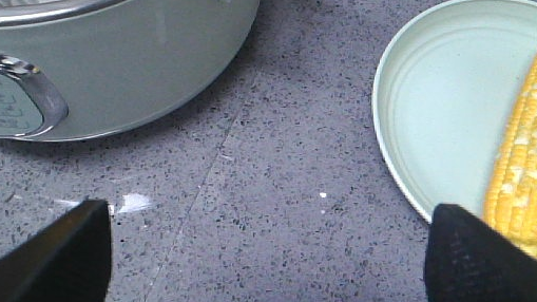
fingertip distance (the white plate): 287 millimeters.
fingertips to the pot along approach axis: 128 millimeters.
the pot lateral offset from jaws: Left: 96 millimeters.
